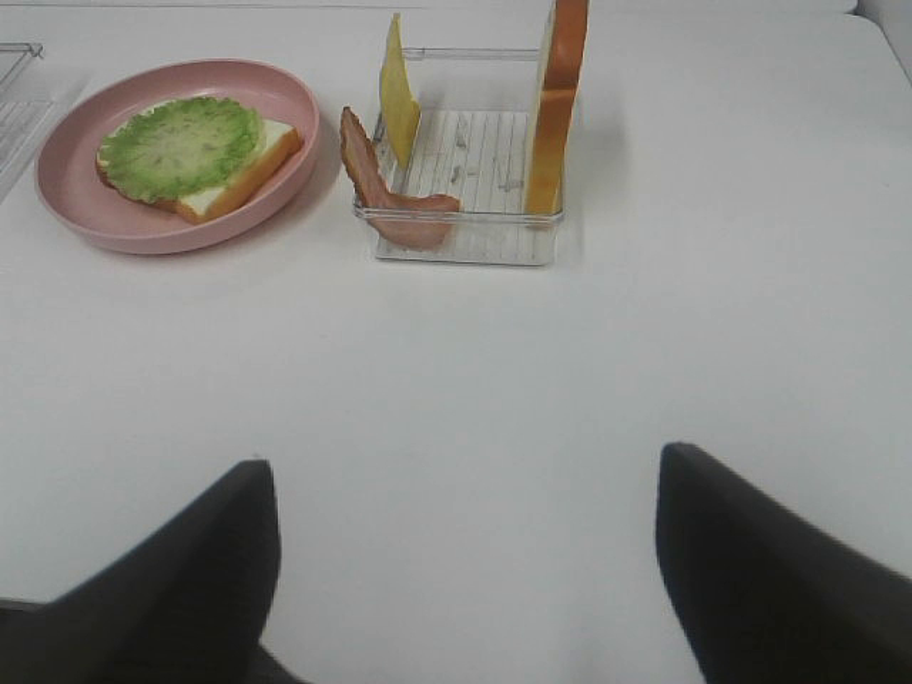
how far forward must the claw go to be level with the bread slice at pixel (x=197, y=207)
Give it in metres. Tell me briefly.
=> 0.383 metres along the approach axis.
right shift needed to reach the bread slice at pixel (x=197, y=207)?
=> no
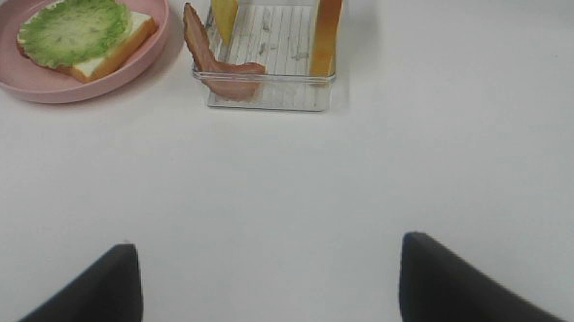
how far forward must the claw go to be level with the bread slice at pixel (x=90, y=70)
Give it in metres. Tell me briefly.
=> 0.384 metres along the approach axis.
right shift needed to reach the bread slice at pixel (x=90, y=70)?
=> no
